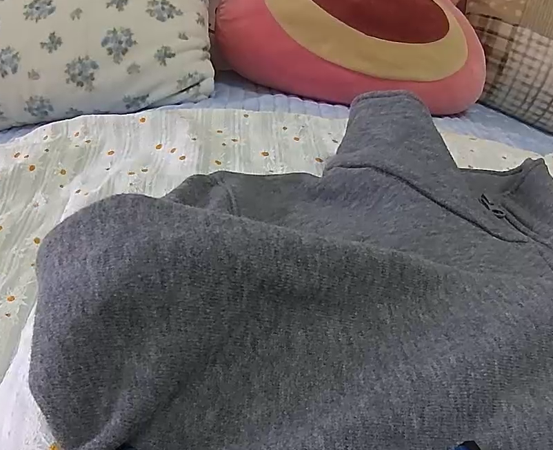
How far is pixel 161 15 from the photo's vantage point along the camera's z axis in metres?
0.419

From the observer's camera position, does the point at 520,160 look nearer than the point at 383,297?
No

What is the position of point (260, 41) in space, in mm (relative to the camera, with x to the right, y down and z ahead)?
(-19, -214, 459)

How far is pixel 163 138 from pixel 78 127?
0.280 ft

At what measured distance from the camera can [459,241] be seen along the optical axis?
18.5 centimetres

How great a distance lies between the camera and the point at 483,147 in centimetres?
40.1

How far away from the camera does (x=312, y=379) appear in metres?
0.113

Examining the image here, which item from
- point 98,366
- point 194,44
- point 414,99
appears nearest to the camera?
point 98,366

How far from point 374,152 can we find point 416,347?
0.134 metres

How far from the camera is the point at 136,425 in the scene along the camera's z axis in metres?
0.098

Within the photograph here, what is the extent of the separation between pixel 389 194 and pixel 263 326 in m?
0.117

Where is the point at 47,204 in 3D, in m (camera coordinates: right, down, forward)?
(-0.155, -0.022, 0.261)

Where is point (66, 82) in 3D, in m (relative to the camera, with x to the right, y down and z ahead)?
(-0.216, -0.163, 0.393)

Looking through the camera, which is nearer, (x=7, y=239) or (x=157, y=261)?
(x=157, y=261)

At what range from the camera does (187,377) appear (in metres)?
0.109

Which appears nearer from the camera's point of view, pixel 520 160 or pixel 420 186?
pixel 420 186

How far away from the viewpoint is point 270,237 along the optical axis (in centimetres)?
12.8

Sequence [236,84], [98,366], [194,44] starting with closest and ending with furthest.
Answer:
[98,366]
[194,44]
[236,84]

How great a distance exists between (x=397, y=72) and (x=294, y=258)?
0.390 meters

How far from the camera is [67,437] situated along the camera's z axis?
9.5 centimetres

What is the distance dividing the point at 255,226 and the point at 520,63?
1.974 ft

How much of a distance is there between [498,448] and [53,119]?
0.484 metres

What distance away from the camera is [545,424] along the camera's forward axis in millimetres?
100
